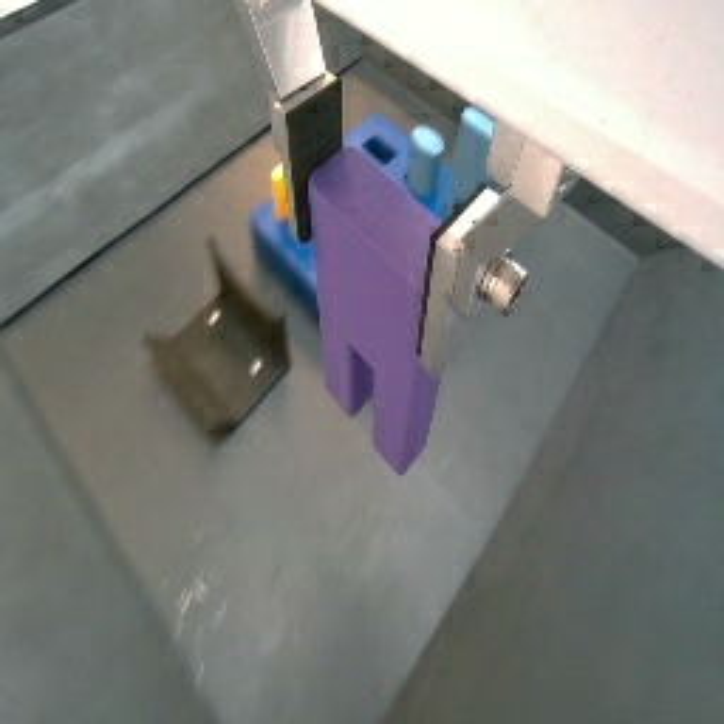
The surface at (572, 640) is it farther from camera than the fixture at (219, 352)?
no

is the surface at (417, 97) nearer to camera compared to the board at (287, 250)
no

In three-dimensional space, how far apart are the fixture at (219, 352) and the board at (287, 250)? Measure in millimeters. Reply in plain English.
My estimate is 117mm.

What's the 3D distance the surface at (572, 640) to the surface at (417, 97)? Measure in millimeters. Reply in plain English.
Around 628mm, point to point.

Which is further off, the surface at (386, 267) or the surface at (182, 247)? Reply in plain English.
I think the surface at (182, 247).

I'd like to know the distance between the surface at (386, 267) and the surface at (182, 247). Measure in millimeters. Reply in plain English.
511mm or so.

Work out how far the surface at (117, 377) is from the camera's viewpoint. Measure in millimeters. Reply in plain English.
495mm or so.

